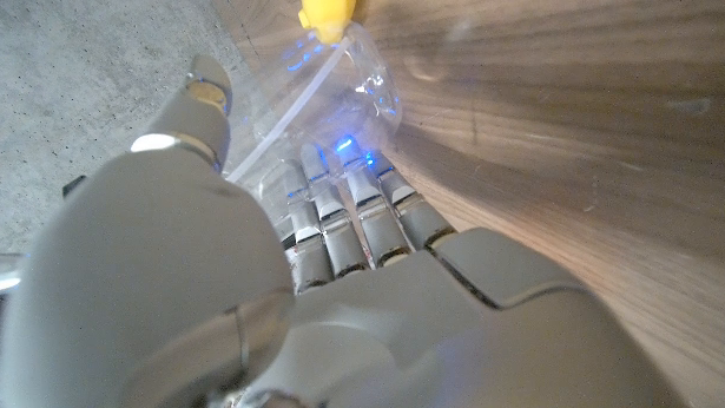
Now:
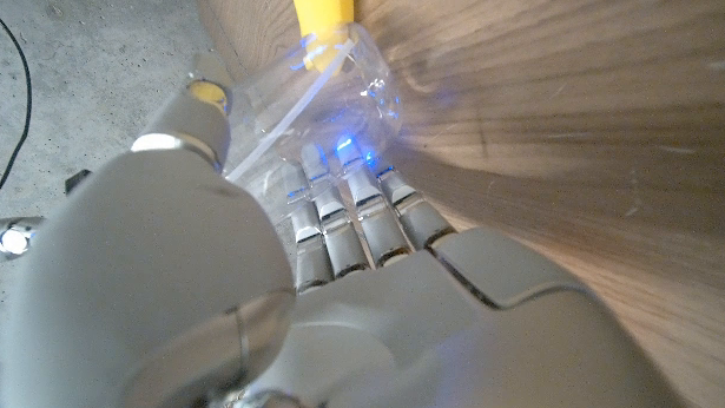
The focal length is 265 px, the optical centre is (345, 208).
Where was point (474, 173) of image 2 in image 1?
[463, 156]
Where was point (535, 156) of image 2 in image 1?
[518, 151]
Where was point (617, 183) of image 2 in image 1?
[581, 184]
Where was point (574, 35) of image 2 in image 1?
[563, 53]
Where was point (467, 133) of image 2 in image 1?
[461, 120]
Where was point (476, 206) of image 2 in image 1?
[463, 185]
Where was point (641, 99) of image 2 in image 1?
[609, 120]
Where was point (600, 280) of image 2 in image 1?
[558, 258]
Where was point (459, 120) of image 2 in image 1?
[454, 107]
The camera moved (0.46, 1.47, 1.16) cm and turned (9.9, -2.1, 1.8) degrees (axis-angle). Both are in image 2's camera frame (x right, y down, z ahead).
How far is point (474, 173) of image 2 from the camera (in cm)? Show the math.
Same point in image 1: (463, 156)
Lens distortion: small
Without the rotation = (463, 156) rotated by (-9.9, 2.1, -1.8) degrees = (471, 198)
Parallax in y = 198 - 173 = 25 px
Pixels from centre = 198 - 208 = -10 px
Depth = (focal length * move down - pixels from centre * move ahead) / parallax = (265 * 1.47 - (-10) * 1.16) / 25 = (389.55 - (-11.6)) / 25 = 401.15 / 25 = 16.0 cm
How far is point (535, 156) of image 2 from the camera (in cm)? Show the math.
Same point in image 1: (518, 151)
Lens distortion: small
Without the rotation = (518, 151) rotated by (-9.9, 2.1, -1.8) degrees = (527, 191)
Parallax in y = 191 - 156 = 35 px
Pixels from centre = 191 - 208 = -17 px
Depth = (focal length * move down - pixels from centre * move ahead) / parallax = (265 * 1.47 - (-17) * 1.16) / 35 = (389.55 - (-19.72)) / 35 = 409.27 / 35 = 11.7 cm
